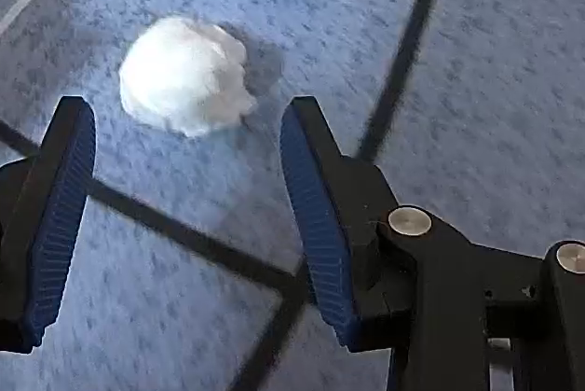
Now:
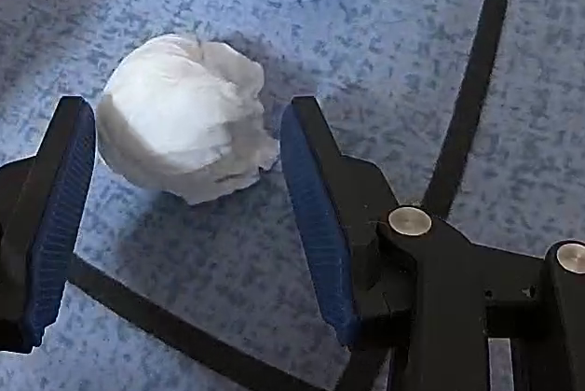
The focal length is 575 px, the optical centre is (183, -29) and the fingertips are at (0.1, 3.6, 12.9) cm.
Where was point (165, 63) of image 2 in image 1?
[171, 30]
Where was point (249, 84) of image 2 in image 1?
[234, 54]
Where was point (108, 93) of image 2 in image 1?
[125, 65]
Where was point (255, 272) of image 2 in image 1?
[237, 187]
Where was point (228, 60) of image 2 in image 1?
[219, 35]
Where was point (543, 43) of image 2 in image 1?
[459, 28]
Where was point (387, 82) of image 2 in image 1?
[337, 55]
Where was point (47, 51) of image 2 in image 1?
[79, 37]
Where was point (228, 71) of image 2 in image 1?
[218, 40]
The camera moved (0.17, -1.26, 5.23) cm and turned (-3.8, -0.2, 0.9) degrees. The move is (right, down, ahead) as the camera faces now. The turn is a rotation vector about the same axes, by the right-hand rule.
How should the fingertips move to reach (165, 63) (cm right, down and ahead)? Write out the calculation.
In image 1: (171, 30)
Lens distortion: small
Corrected for the turn = (171, 30) rotated by (3.8, 0.2, -0.9) degrees = (174, -8)
Parallax in y = -8 - 63 = -71 px
Pixels from centre = -8 - (-29) = 21 px
Depth = (focal length * move down - pixels from centre * move ahead) / parallax = (575 * (-1.26) - 21 * 5.23) / (-71) = (-724.5 - 109.83) / (-71) = -834.33 / (-71) = 11.8 cm
Right of the camera = (x - centre x) * depth / focal length = (165 - 183) * 11.8 / 575 = -0.4 cm
Down from the camera = (y - centre y) * depth / focal length = (63 - (-29)) * 11.8 / 575 = 1.9 cm
From the fingertips = (right, down, depth) - fingertips = (-0.4, 1.9, 11.8) - (0.1, 3.6, 12.9) = (-0.5, -1.7, -1.1) cm
Between the fingers? no
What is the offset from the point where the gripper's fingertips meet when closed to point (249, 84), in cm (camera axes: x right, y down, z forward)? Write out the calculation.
In image 1: (234, 54)
Lens distortion: small
Corrected for the turn = (234, 54) rotated by (3.8, 0.2, -0.9) degrees = (237, 15)
Parallax in y = 15 - 84 = -69 px
Pixels from centre = 15 - (-29) = 44 px
Depth = (focal length * move down - pixels from centre * move ahead) / parallax = (575 * (-1.26) - 44 * 5.23) / (-69) = (-724.5 - 230.12) / (-69) = -954.62 / (-69) = 13.8 cm
Right of the camera = (x - centre x) * depth / focal length = (249 - 183) * 13.8 / 575 = 1.6 cm
Down from the camera = (y - centre y) * depth / focal length = (84 - (-29)) * 13.8 / 575 = 2.7 cm
From the fingertips = (right, down, depth) - fingertips = (1.6, 2.7, 13.8) - (0.1, 3.6, 12.9) = (1.5, -0.9, 0.9) cm
Between the fingers? maybe
